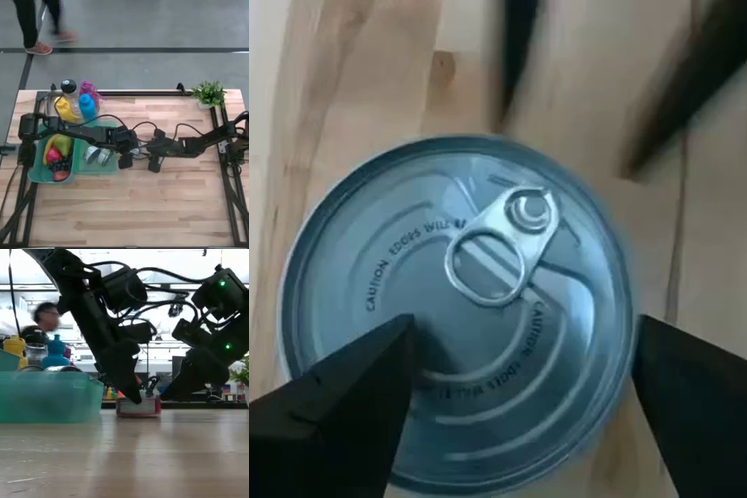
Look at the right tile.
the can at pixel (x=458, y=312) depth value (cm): 10
